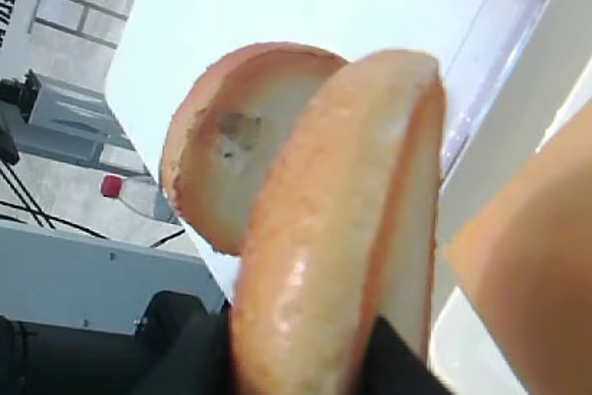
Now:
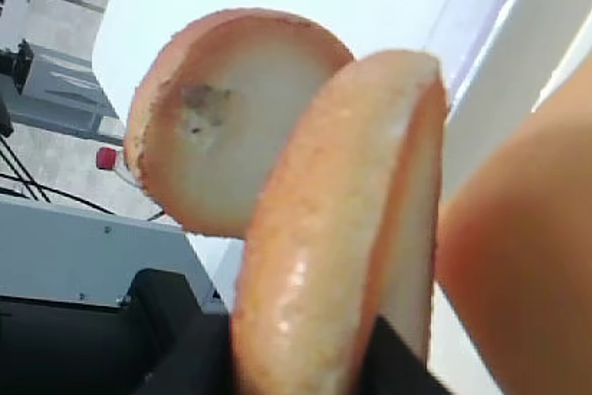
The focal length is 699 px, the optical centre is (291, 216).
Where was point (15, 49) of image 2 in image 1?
[21, 79]
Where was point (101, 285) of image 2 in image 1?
[105, 310]
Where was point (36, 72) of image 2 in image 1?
[42, 102]
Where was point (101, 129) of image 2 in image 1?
[102, 158]
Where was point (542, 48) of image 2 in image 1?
[553, 79]
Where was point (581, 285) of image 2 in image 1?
out of view
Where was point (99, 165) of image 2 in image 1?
[104, 193]
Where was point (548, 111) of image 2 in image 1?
[566, 136]
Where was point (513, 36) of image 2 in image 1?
[526, 69]
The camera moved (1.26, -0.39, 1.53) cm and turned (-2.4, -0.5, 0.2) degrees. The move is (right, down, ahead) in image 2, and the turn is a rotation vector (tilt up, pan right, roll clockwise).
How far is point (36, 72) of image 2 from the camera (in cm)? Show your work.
Same point in image 1: (42, 102)
Lens distortion: small
Without the rotation = (42, 102) rotated by (2.4, 0.5, -0.2) degrees = (47, 73)
Disparity in x = 47 - 36 = 11 px
Pixels from centre = 47 - 291 = -244 px
Depth = (focal length * move right - pixels from centre * move ahead) / disparity = (699 * 1.26 - (-244) * 1.53) / 11 = (880.74 - (-373.32)) / 11 = 1254.06 / 11 = 114.0 cm
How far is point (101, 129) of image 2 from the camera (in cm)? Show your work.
Same point in image 1: (102, 158)
Lens distortion: small
Without the rotation = (102, 158) rotated by (2.4, 0.5, -0.2) degrees = (107, 129)
Disparity in x = 107 - 101 = 6 px, too small to triangulate
Estimated depth ~ 164.6 cm
